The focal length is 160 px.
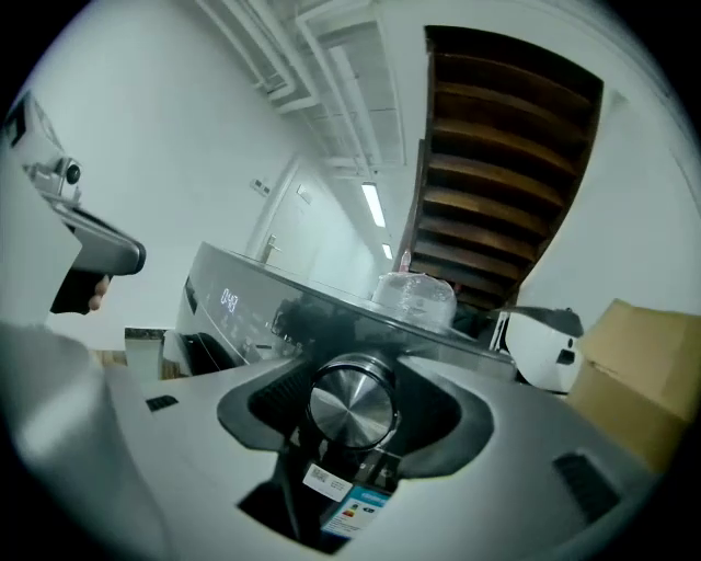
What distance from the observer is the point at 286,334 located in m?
0.130

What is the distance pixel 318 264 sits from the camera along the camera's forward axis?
2.563m

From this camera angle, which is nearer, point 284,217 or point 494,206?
point 494,206

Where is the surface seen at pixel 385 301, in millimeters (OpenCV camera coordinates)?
(206, 146, 1005)

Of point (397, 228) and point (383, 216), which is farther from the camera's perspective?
point (397, 228)

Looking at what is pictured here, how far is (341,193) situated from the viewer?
254.3 centimetres

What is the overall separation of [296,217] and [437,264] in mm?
1743

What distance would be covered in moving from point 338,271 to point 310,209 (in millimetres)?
1443

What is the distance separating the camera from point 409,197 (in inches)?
93.82

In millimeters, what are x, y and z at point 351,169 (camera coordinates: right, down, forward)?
(-9, -1492, 2018)

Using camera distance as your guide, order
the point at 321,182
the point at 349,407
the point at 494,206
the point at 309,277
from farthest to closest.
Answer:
the point at 309,277, the point at 321,182, the point at 494,206, the point at 349,407

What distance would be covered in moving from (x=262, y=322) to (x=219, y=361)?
97 millimetres

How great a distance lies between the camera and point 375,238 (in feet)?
14.957

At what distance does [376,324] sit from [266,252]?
179.3 cm

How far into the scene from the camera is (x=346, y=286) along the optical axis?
12.404ft

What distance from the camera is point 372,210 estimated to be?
104.62 inches

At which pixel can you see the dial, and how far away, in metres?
(351,404), 0.081 metres

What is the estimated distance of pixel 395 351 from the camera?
11.2cm
